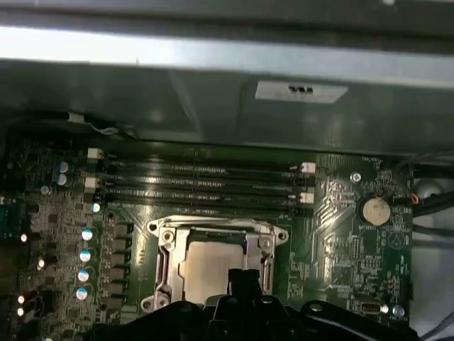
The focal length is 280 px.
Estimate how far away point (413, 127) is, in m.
0.127
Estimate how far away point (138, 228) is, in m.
0.204
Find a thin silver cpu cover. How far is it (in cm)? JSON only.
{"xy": [199, 249], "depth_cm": 19.7}
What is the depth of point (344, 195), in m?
0.206
